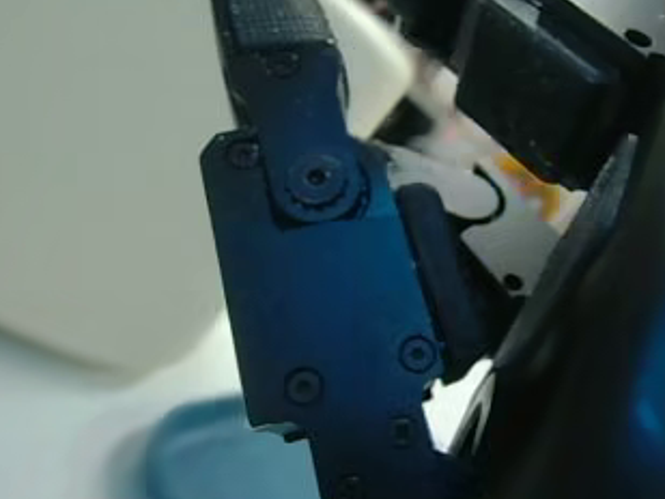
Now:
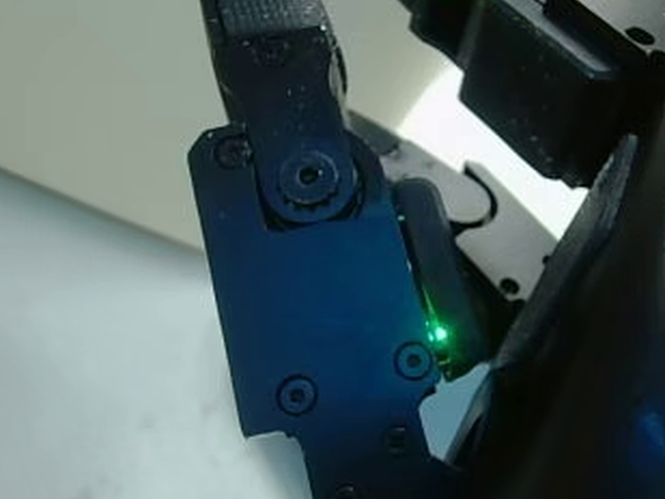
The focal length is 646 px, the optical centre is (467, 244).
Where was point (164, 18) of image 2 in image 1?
[79, 128]
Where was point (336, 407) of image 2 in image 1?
on the gripper
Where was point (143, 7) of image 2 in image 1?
[59, 118]
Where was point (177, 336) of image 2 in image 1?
[55, 441]
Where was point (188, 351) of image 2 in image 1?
[66, 457]
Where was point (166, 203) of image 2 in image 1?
[55, 306]
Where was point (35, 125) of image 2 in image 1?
out of view
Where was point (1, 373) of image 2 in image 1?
out of view
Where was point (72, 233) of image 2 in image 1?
out of view
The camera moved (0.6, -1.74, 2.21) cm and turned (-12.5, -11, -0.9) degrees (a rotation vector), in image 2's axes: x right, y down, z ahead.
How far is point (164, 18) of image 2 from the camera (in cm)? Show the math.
Match in image 1: (79, 128)
Lens distortion: small
With the camera's turn undone = (79, 128) rotated by (12.5, 11, 0.9) degrees = (217, -13)
Parallax in x = 217 − 164 = 53 px
Pixels from centre = 217 − 467 = -250 px
Depth = (focal length × move right − pixels from centre × move ahead) / parallax = (646 × 0.6 − (-250) × 2.21) / 53 = (387.6 − (-552.5)) / 53 = 940.1 / 53 = 17.7 cm
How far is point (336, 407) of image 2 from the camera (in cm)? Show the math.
Match in image 1: it moves with the camera, so can't triangulate
Estimated depth ≈ 7.2 cm
